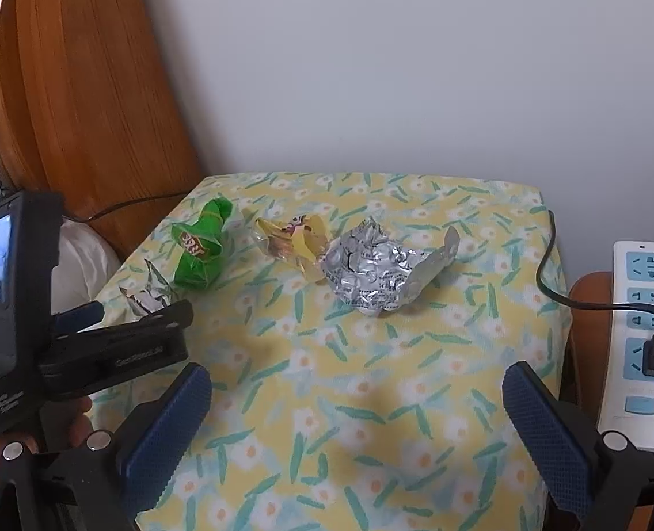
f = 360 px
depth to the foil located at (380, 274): 25.1 cm
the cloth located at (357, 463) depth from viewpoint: 16.3 cm
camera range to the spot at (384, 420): 17.7 cm
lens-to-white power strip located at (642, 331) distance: 17.2 cm
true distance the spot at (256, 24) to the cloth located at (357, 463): 39.3 cm
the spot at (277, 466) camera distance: 17.0 cm
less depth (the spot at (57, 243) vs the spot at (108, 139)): The spot at (57, 243)
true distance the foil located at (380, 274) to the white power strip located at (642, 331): 20.2 cm
